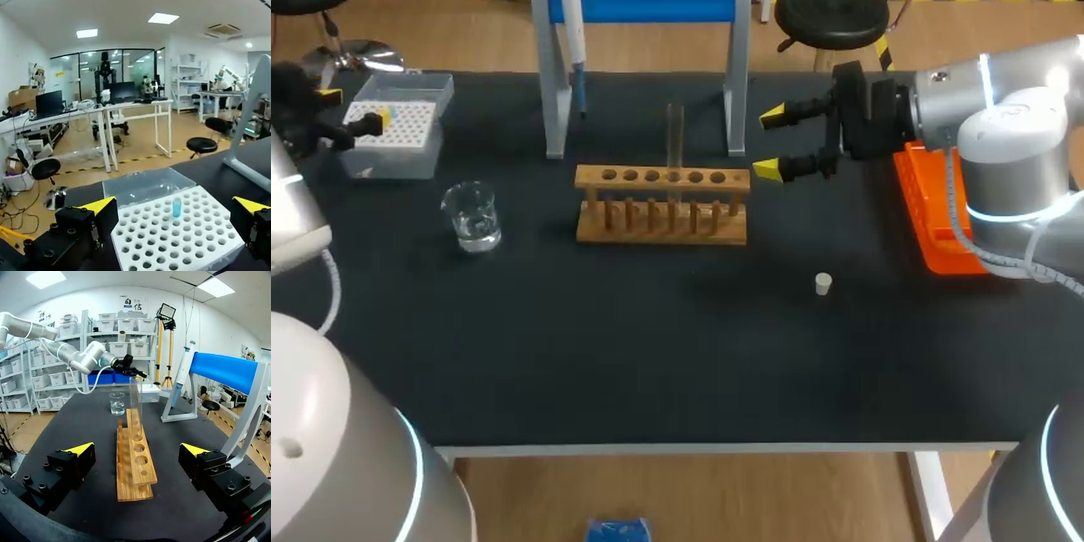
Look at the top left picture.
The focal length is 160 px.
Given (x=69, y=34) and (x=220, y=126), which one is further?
(x=69, y=34)

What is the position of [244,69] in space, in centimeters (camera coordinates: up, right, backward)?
(287.4, 429.8, -488.3)

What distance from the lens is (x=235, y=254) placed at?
0.106m

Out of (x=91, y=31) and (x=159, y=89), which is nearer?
(x=91, y=31)

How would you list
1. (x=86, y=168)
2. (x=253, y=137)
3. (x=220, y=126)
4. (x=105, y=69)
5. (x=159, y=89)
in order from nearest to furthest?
(x=220, y=126) < (x=86, y=168) < (x=253, y=137) < (x=105, y=69) < (x=159, y=89)

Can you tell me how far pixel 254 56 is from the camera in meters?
4.279

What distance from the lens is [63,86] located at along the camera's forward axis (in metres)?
5.049

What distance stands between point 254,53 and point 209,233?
691.0 centimetres

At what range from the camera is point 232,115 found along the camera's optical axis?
383.4cm

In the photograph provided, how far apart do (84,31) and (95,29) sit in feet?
1.029

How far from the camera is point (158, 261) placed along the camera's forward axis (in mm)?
104

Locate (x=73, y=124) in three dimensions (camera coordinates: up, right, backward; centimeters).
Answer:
(30.5, -170.6, -404.0)

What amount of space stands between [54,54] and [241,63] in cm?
709.7

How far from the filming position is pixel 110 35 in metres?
4.275

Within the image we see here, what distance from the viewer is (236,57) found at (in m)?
4.668

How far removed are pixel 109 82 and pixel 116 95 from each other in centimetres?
117.8

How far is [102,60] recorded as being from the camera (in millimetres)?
2852

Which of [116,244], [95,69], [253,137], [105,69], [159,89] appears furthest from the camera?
[159,89]

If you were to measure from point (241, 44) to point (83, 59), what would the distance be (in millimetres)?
5549

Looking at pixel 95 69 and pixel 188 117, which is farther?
pixel 95 69

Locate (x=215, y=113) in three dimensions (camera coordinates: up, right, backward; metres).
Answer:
(0.477, 1.624, -2.918)

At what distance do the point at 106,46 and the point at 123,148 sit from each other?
14.034 feet

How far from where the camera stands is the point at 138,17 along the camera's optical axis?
3.041 metres
